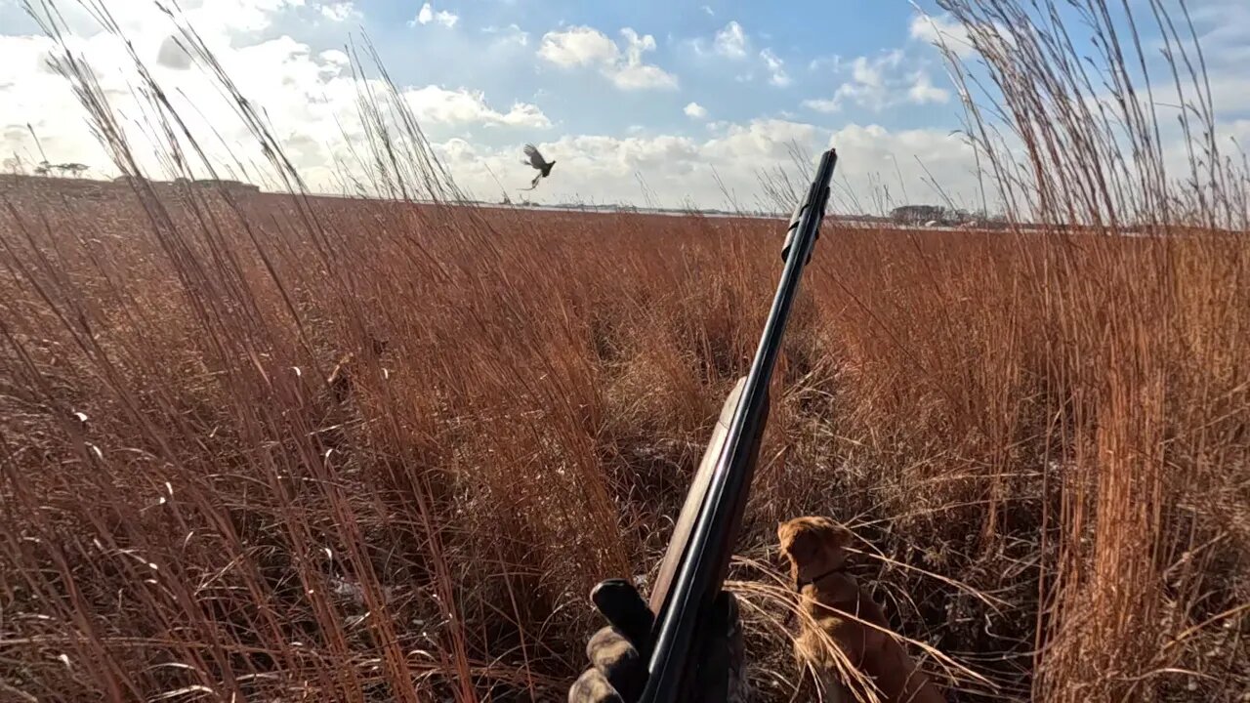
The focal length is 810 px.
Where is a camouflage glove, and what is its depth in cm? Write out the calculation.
Pixel: (632, 664)
Edges: (586, 646), (742, 657)
Size in the image = √((742 - 586)² + (657 - 646)²) = 156 px
Real size ≈ 10.1 cm
Distance from the camera = focal length × real size / size in the image = 810 × 10.1 / 156 = 52.4 cm
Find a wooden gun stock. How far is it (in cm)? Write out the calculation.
Pixel: (700, 497)
Edges: (657, 612), (745, 377)
Size in the image = √((745 - 657)² + (612 - 377)²) = 251 px
Real size ≈ 20.7 cm
Distance from the camera = focal length × real size / size in the image = 810 × 20.7 / 251 = 66.8 cm
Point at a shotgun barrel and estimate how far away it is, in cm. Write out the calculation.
Pixel: (724, 479)
Edges: (652, 701), (829, 152)
Size in the image = √((829 - 652)² + (701 - 152)²) = 577 px
Real size ≈ 43.5 cm
Distance from the camera = focal length × real size / size in the image = 810 × 43.5 / 577 = 61.1 cm
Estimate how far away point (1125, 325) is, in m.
0.93
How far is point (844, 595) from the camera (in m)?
0.83
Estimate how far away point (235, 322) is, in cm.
89.1
